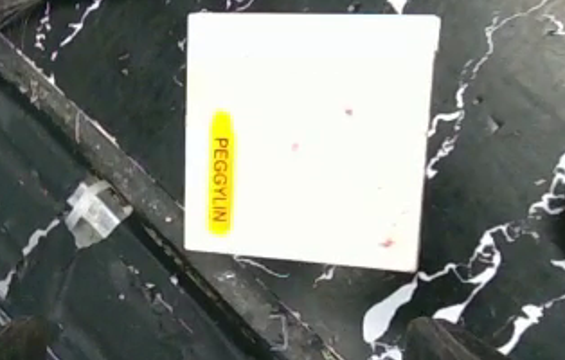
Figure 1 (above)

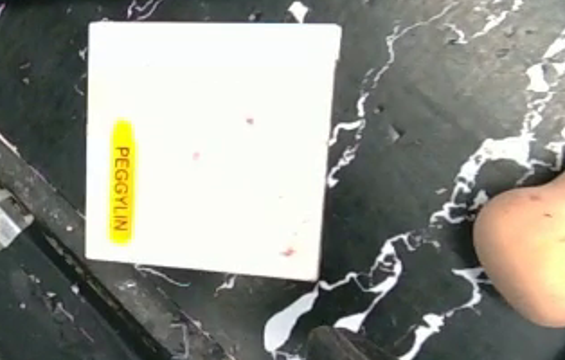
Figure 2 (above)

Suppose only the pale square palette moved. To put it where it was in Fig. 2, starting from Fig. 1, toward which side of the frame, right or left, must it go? left
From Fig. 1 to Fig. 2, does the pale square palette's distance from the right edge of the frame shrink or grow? grow
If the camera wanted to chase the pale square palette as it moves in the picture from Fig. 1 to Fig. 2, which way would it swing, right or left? left
